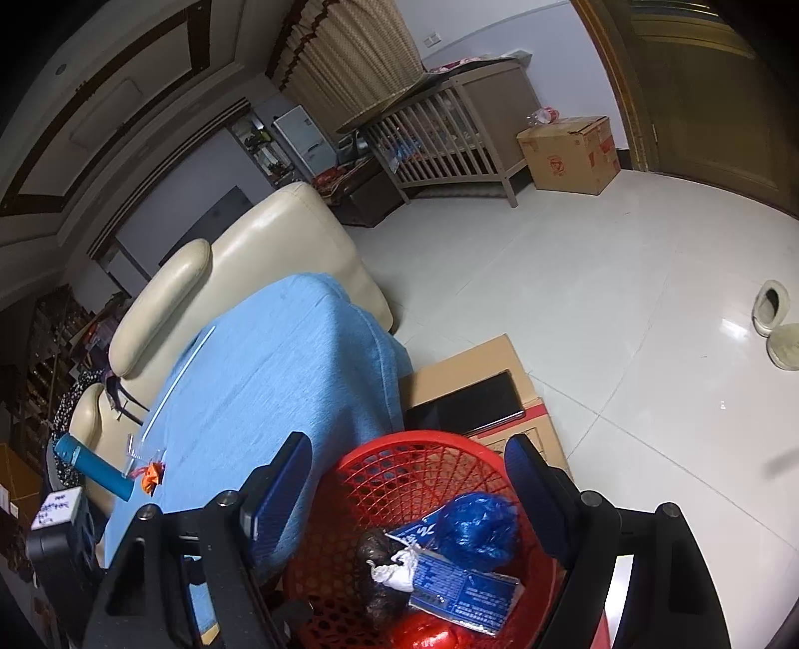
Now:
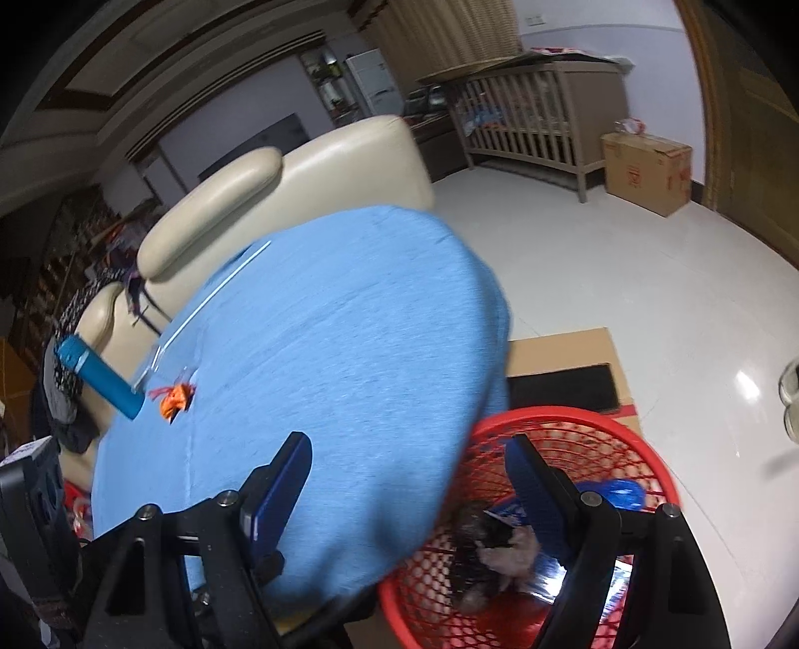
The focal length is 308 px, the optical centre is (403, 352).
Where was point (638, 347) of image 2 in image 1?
[590, 334]
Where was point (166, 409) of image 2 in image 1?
[145, 485]
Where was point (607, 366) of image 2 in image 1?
[507, 372]
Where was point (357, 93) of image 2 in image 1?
[291, 153]
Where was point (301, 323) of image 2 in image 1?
[225, 399]
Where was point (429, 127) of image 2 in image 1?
[359, 173]
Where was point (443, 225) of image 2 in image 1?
[325, 286]
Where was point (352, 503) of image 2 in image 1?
hidden
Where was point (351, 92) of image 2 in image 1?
[285, 153]
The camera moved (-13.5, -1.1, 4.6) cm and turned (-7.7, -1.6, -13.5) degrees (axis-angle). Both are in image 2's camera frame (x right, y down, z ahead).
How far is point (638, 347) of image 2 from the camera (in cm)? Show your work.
In image 1: (590, 334)
Lens distortion: too large to triangulate
Depth by eye ≈ 78.9 cm
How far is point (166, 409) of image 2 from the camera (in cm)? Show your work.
In image 1: (145, 485)
Lens distortion: too large to triangulate
Depth by eye ≈ 35.8 cm
